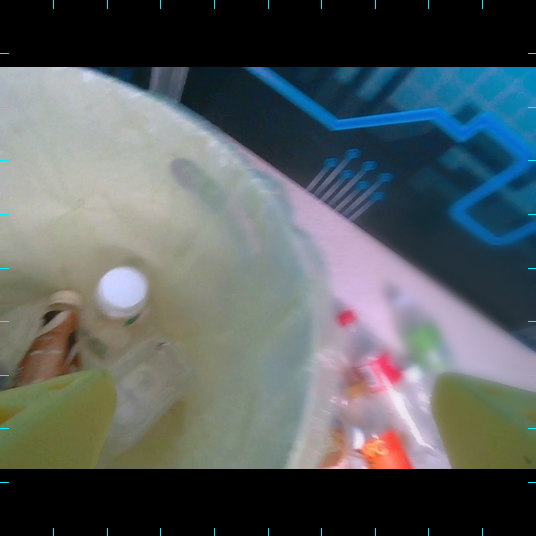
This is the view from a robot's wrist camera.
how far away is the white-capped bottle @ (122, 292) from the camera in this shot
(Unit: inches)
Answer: 10.7 in.
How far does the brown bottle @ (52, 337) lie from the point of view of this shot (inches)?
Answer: 13.4 in.
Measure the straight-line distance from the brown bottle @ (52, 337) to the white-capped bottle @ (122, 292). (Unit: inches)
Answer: 5.4 in.
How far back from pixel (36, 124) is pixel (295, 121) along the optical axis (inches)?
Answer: 14.5 in.
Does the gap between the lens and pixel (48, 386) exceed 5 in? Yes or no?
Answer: No.
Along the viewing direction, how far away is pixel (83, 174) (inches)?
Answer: 9.4 in.
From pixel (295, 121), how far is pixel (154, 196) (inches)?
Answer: 15.5 in.
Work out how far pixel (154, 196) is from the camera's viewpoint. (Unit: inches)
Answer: 10.0 in.
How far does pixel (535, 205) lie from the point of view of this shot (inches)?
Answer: 20.8 in.
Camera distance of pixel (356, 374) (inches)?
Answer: 19.8 in.
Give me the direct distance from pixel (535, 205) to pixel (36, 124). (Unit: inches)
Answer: 26.3 in.
